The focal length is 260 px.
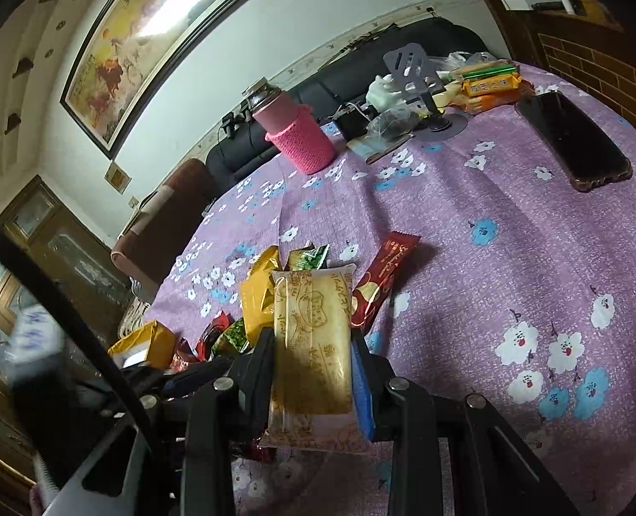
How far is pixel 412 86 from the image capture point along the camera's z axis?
0.876 ft

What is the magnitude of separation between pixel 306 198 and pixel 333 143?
0.527 ft

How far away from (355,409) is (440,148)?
0.279 metres

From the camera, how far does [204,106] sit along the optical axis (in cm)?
144.2

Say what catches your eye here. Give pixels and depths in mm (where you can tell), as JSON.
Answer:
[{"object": "white wall", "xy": [297, 26]}, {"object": "brown chair", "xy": [165, 222], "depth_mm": 1379}, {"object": "black sofa", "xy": [357, 77], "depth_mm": 1073}, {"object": "framed painting", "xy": [144, 60]}]

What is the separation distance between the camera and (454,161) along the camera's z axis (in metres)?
0.229

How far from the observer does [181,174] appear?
5.170 feet

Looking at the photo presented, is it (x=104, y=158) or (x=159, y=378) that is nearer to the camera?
(x=159, y=378)

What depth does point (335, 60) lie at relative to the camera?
116.5 centimetres

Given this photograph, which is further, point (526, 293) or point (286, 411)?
point (526, 293)

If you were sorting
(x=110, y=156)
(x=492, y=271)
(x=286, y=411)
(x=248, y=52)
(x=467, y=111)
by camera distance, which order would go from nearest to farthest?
1. (x=286, y=411)
2. (x=492, y=271)
3. (x=467, y=111)
4. (x=248, y=52)
5. (x=110, y=156)

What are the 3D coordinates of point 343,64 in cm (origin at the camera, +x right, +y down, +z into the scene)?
(13.7, -100.8, 108.7)

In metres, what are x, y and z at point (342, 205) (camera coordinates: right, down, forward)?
(0.028, -0.060, 0.295)

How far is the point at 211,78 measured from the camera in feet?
4.261

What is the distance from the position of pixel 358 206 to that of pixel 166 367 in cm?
33.2

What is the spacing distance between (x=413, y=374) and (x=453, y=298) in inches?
2.20

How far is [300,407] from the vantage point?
0.306 feet

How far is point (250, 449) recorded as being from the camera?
0.495ft
